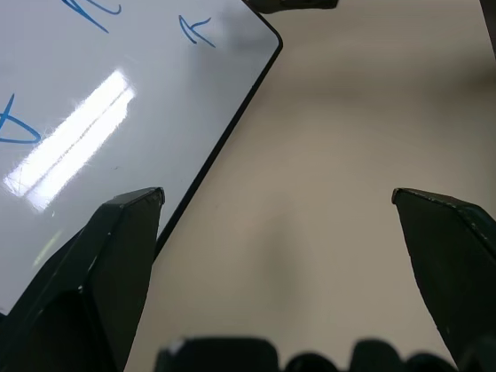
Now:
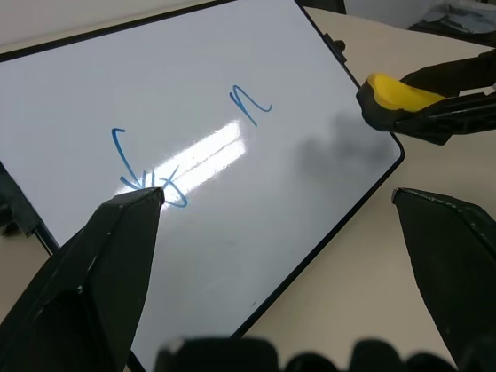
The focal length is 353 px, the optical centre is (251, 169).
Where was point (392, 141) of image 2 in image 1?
[267, 29]
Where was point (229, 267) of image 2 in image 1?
hidden
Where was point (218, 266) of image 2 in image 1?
hidden
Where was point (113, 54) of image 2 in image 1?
out of view
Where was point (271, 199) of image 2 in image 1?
[148, 113]
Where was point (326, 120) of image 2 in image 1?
[190, 16]
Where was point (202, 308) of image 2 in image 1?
hidden
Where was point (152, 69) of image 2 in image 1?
out of view
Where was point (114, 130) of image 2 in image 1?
out of view
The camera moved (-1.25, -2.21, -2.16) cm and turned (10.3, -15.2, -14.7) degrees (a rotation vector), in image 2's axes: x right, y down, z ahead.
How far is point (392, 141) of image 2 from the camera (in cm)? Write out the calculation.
Same point in image 1: (267, 29)
Lens distortion: small
Corrected for the turn = (267, 29) rotated by (-10.3, 15.2, 14.7) degrees = (388, 113)
Disparity in y = 113 - 141 = -28 px
Pixels from centre = 113 - 169 = -56 px
Depth = (focal length * move down - pixels from centre * move ahead) / disparity = (353 * (-2.21) - (-56) * (-2.16)) / (-28) = (-780.13 - 120.96) / (-28) = -901.09 / (-28) = 32.2 cm
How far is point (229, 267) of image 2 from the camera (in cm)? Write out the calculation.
Same point in image 1: hidden, so can't triangulate
Estimated depth: about 20.2 cm
